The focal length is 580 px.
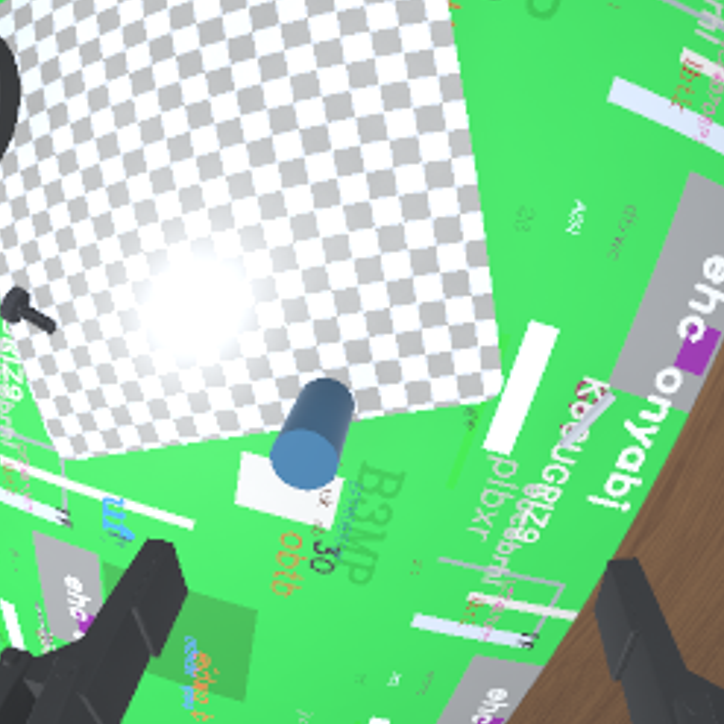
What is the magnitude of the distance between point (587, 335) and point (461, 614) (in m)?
0.185

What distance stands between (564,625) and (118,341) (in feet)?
1.018

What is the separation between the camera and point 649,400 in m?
0.264

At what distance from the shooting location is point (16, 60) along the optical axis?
235mm

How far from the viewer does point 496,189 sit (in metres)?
0.240

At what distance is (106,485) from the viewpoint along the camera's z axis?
31.9cm

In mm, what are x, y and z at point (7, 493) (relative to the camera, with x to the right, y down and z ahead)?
(-241, 81, 333)

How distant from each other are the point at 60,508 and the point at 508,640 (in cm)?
30.1

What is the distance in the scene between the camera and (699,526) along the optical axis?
42.60 inches

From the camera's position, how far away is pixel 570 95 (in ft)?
0.726

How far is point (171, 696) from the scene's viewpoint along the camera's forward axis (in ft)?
1.276

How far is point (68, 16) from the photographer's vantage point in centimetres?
22.6

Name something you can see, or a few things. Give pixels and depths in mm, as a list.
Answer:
- cylinder (315, 435): 226 mm
- bolt (24, 309): 268 mm

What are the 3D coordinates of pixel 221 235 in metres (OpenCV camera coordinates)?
(-0.065, -0.058, 0.258)

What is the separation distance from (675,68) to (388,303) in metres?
0.172
